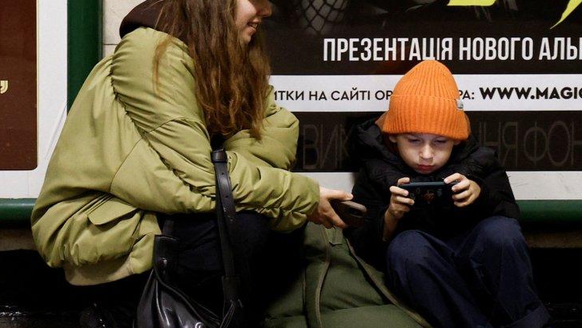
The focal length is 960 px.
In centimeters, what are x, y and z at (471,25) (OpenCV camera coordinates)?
(71, -54, 373)

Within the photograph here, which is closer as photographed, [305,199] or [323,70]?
[305,199]

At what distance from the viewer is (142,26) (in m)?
3.01

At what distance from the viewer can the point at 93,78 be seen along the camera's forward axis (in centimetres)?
301

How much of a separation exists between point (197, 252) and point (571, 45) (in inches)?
69.4

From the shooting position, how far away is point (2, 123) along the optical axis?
12.3ft

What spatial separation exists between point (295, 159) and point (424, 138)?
17.4 inches

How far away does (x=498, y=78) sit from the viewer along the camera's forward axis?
3747 millimetres

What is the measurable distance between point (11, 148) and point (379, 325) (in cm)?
166

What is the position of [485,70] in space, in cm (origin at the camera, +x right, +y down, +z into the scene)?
(76, -36, 375)

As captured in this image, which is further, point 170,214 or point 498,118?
point 498,118

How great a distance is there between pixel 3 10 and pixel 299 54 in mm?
1149

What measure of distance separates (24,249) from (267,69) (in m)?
1.37

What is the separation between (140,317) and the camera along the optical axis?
2.88m

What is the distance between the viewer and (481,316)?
3121mm

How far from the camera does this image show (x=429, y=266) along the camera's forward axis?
3.07 m

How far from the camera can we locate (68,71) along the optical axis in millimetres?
3693

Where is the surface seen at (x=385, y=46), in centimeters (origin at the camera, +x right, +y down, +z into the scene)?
(37, -46, 374)

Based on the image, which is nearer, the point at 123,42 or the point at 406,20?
the point at 123,42

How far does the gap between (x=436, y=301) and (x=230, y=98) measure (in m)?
0.93

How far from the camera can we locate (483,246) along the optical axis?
10.1 feet
